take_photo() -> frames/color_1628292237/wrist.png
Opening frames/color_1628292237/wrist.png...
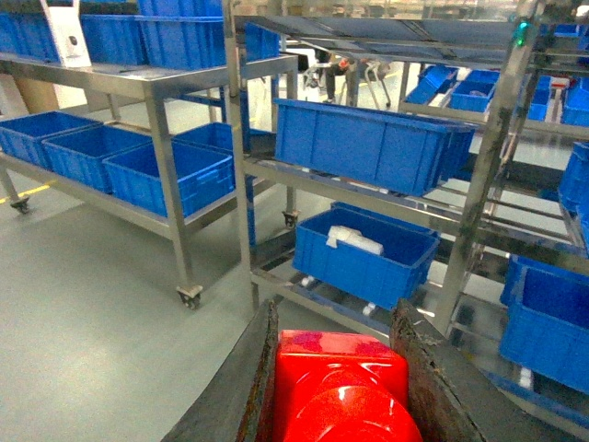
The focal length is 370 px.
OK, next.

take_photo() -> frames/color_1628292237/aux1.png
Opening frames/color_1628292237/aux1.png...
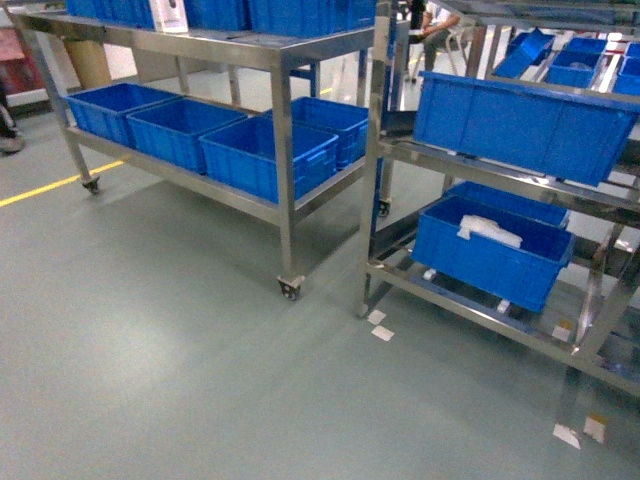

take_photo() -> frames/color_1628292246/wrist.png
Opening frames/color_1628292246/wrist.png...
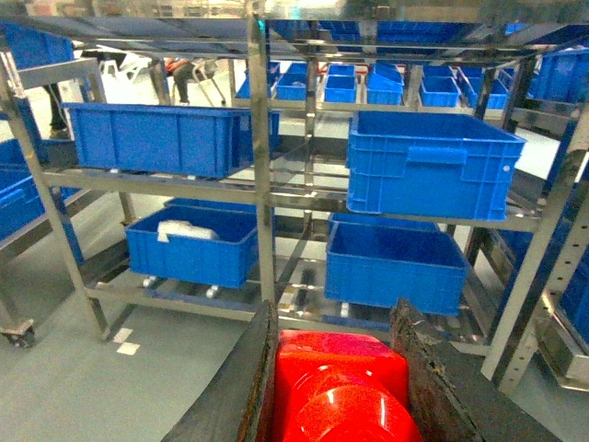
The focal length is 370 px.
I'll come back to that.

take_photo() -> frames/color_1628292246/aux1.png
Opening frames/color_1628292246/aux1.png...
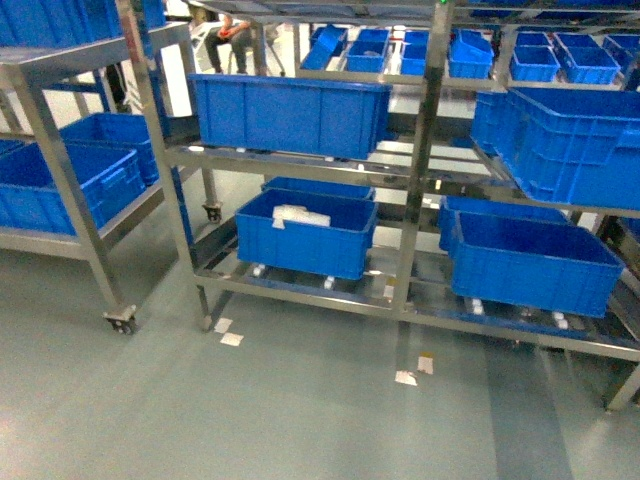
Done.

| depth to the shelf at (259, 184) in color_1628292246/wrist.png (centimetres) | 91 |
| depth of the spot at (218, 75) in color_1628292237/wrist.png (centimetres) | 127 |
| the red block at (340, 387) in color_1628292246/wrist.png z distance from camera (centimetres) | 7 |
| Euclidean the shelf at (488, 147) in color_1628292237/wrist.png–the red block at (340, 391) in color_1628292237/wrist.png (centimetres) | 77 |
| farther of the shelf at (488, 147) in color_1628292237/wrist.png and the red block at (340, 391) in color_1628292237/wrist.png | shelf |
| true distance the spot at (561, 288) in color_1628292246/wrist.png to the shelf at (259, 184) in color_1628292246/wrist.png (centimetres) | 82 |
